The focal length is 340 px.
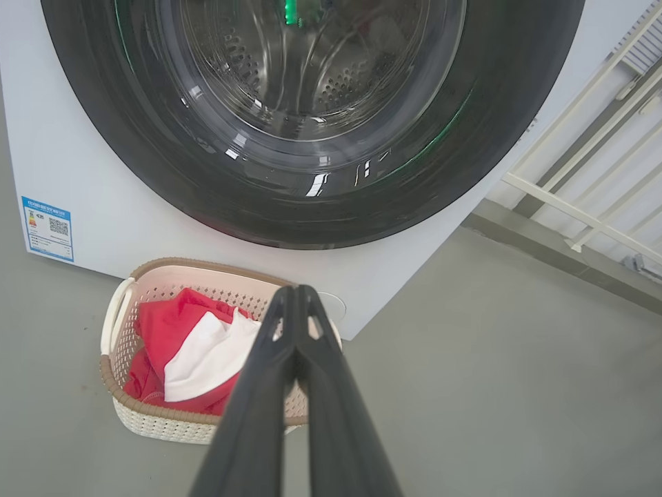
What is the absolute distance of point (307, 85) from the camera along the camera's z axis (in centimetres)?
38.5

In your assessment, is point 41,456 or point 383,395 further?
point 383,395

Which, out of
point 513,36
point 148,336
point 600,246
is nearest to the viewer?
point 513,36

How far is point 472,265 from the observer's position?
117.3cm

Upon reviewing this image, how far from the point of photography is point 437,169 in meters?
0.380

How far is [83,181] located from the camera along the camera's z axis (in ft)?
1.297

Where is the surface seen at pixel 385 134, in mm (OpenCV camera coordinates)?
(64, -135, 402)

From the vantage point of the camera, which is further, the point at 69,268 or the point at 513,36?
the point at 69,268

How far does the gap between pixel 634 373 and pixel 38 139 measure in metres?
1.580

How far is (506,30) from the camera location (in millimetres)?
301

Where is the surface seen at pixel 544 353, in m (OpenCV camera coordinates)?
(0.577, 0.284, 0.970)

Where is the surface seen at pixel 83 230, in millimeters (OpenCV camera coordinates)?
(-355, -25, 445)

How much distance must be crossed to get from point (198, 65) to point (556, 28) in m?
0.348

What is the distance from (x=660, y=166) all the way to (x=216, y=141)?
1696 millimetres

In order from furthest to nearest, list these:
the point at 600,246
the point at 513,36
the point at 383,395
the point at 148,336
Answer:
the point at 600,246 → the point at 383,395 → the point at 148,336 → the point at 513,36

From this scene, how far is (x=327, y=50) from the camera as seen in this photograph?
361 mm

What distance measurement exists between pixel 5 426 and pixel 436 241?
0.580 meters

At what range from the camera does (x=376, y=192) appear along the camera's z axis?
403 millimetres

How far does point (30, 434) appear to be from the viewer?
340mm

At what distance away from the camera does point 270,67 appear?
37.4 centimetres

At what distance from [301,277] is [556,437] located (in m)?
0.670

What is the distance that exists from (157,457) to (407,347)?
1.682 ft

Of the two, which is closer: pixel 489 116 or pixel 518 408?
pixel 489 116
